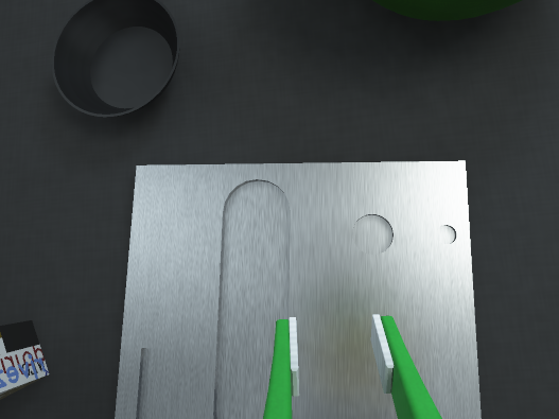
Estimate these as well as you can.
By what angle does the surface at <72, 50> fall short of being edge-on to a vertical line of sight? 29 degrees
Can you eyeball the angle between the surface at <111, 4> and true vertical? 27 degrees
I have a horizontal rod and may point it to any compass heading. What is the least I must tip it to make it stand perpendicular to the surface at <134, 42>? 90 degrees
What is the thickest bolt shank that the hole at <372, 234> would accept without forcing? 2.4 centimetres
